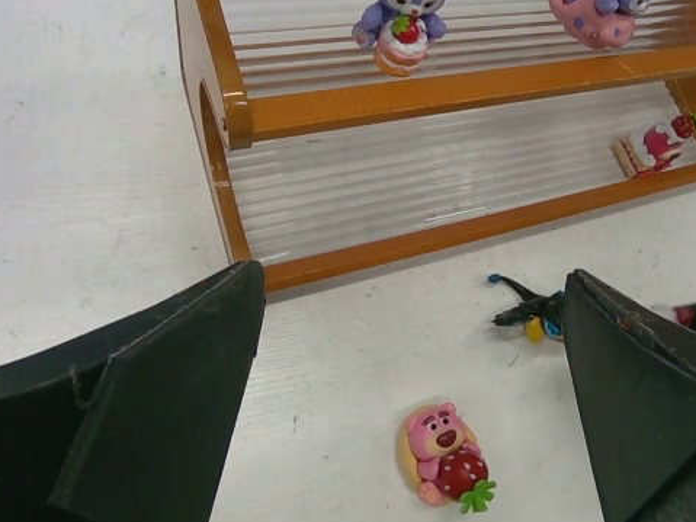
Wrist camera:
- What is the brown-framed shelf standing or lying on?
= It is on a white, slightly scuffed surface.
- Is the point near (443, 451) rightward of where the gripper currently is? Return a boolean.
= True
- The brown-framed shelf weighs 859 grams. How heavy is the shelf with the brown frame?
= 859 grams
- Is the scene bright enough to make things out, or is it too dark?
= It is bright enough to make things out clearly.
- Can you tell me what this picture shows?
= Two dark gripper fingers reach over a white surface with small colorful figurines, next to a brown-framed shelf holding more of them.
